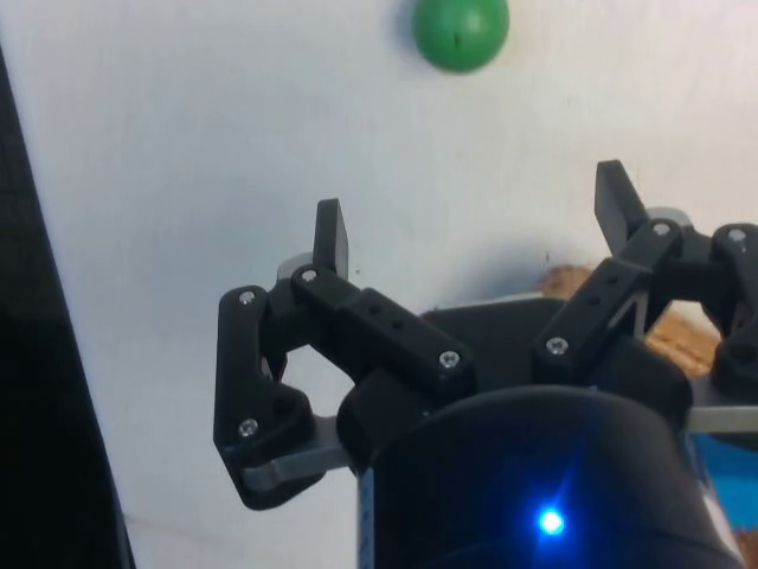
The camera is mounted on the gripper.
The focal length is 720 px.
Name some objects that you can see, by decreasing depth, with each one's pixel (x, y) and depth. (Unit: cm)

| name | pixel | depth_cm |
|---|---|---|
| blue object | [733, 471] | 45.0 |
| green ball | [460, 36] | 30.7 |

